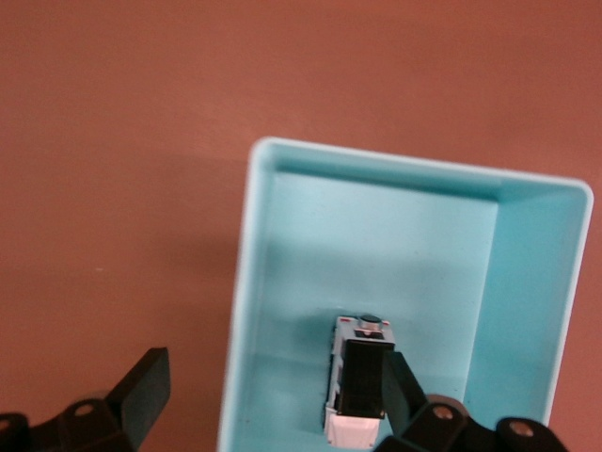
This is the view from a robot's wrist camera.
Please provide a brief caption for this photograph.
Toy vehicle inside a light blue bin
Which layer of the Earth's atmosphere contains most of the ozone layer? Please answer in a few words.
The stratosphere
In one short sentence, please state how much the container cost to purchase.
The price of the container cannot be determined from the photograph.
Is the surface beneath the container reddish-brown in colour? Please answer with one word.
Yes
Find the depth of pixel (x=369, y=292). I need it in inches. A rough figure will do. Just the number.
14
